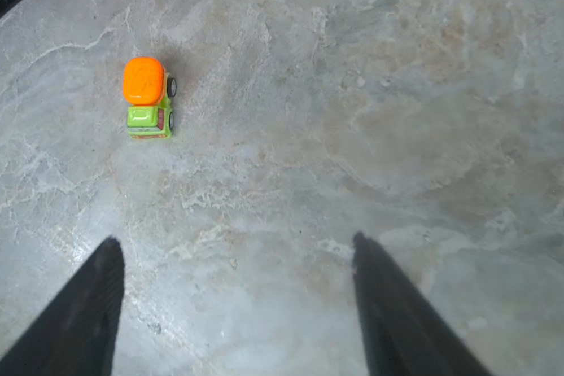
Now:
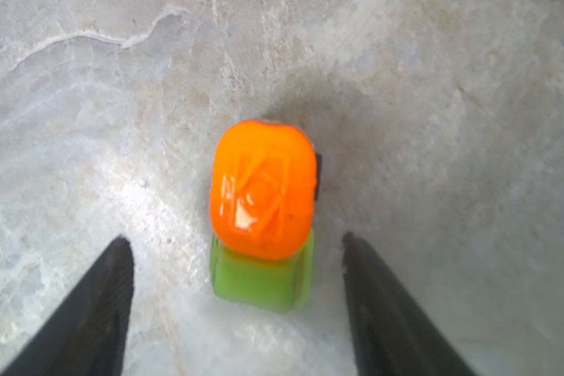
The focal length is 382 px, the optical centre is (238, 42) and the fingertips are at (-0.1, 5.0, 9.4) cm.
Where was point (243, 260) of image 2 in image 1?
[136, 106]
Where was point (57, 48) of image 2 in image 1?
[52, 54]
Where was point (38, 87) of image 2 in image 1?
[42, 73]
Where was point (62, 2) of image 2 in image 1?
[54, 32]
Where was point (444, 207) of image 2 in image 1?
[225, 93]
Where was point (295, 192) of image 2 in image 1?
[152, 76]
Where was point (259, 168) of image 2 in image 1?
[139, 70]
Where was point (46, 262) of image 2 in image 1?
[49, 155]
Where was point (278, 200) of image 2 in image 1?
[146, 79]
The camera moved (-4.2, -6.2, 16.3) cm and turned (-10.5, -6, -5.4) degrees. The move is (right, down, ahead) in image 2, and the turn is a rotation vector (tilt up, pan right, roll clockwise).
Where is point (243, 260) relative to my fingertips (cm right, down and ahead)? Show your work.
Match in image 1: (136, 106)
Lens distortion: small
Without the rotation = (136, 106) rotated by (10.5, 6, 5.4) degrees = (177, 27)
Parallax in y = 27 - 260 = -233 px
Pixels from centre = 27 - 42 = -15 px
Depth = (focal length · move down - pixels from centre · move ahead) / parallax = (382 · (-6.2) - (-15) · 16.3) / (-233) = (-2368.4 - (-244.5)) / (-233) = -2123.9 / (-233) = 9.1 cm
Right of the camera ≈ 0.1 cm
Down from the camera ≈ 4.9 cm
From the fingertips = (right, down, depth) - fingertips = (0.1, 4.9, 9.1) - (-0.1, 5.0, 9.4) = (0.2, -0.1, -0.3) cm
If I closed now, would that point be between the fingertips? yes
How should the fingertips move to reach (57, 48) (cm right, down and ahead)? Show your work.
Match in image 1: (52, 54)
Lens distortion: small
Without the rotation = (52, 54) rotated by (10.5, 6, 5.4) degrees = (100, -31)
Parallax in y = -31 - 48 = -79 px
Pixels from centre = -31 - 42 = -73 px
Depth = (focal length · move down - pixels from centre · move ahead) / parallax = (382 · (-6.2) - (-73) · 16.3) / (-79) = (-2368.4 - (-1189.9)) / (-79) = -1178.5 / (-79) = 14.9 cm
Right of the camera = (x - centre x) · depth / focal length = (57 - 238) · 14.9 / 382 = -7.1 cm
Down from the camera = (y - centre y) · depth / focal length = (48 - 42) · 14.9 / 382 = 0.2 cm
From the fingertips = (right, down, depth) - fingertips = (-7.1, 0.2, 14.9) - (-0.1, 5.0, 9.4) = (-7.0, -4.8, 5.5) cm
If I closed now, would that point be between the fingertips? no
